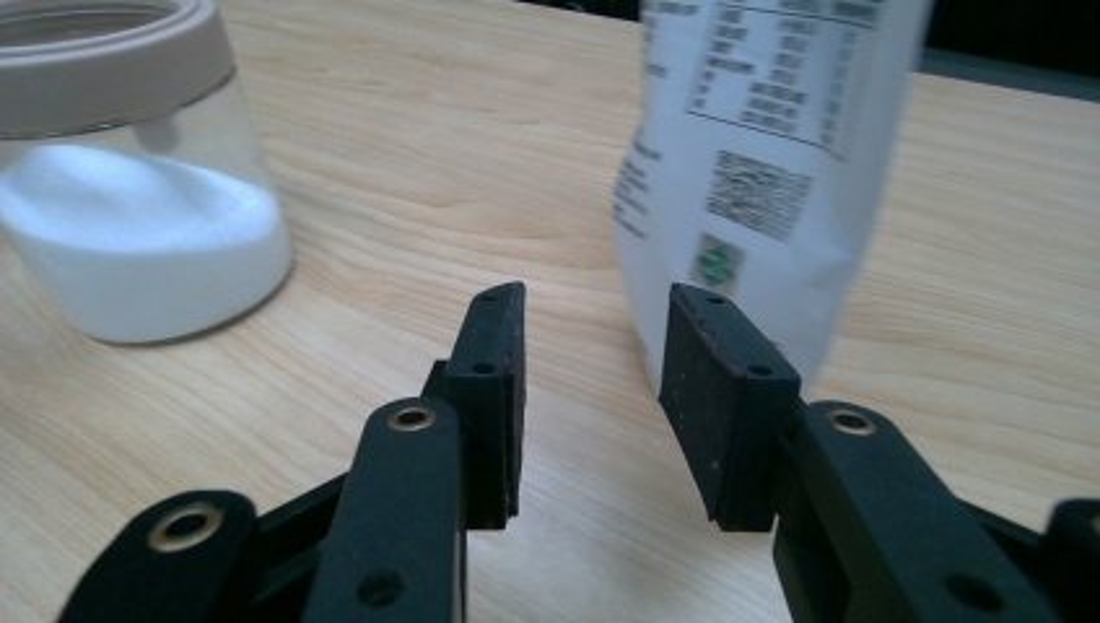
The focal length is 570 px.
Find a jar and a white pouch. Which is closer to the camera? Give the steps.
Jar: pixel (143, 221), depth ~ 16.5 cm
White pouch: pixel (777, 73), depth ~ 11.5 cm
Depths: 11.5 < 16.5
Closer to the camera: white pouch
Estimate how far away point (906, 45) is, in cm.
9.6
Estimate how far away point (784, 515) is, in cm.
7.3
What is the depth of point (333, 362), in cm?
18.6
